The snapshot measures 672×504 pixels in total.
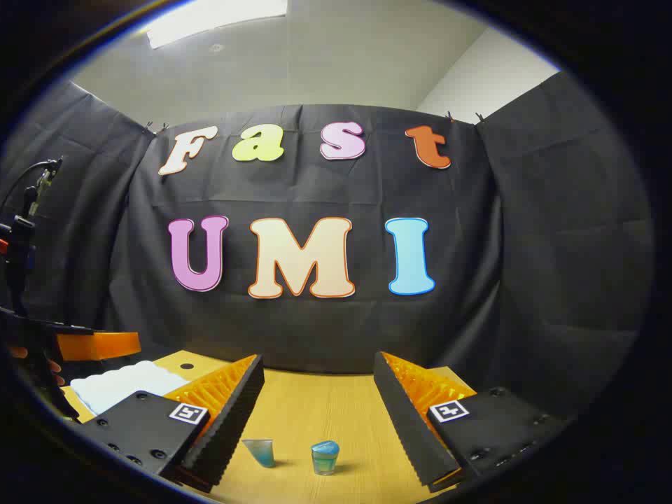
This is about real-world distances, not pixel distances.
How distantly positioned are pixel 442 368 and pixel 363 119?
1.310 metres

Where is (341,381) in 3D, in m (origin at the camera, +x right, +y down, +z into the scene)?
(0.029, 0.510, 0.661)

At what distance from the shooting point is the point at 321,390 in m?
0.601

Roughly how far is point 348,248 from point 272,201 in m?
0.349

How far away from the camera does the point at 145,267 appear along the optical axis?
722 millimetres

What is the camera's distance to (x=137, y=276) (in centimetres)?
71.9

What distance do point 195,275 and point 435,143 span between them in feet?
4.125

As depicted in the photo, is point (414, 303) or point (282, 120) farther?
point (282, 120)

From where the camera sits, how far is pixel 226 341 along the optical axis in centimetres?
71.4

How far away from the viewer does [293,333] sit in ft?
2.357

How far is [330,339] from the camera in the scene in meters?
0.715

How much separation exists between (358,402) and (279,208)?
0.795m

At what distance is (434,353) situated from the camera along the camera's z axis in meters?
0.713

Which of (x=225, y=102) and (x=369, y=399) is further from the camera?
(x=225, y=102)

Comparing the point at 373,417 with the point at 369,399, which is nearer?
the point at 373,417

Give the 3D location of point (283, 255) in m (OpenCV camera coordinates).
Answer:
(-0.179, 0.015, 0.760)

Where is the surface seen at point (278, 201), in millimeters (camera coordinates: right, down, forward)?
(-211, -218, 805)

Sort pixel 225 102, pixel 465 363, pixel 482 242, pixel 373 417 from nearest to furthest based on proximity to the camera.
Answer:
pixel 373 417 → pixel 465 363 → pixel 482 242 → pixel 225 102

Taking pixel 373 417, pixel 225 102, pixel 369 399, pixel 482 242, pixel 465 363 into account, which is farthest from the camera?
pixel 225 102

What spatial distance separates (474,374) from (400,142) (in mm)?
1210

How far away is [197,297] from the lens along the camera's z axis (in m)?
0.723

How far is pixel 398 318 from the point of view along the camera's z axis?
2.368 feet

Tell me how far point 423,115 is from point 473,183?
54.5cm
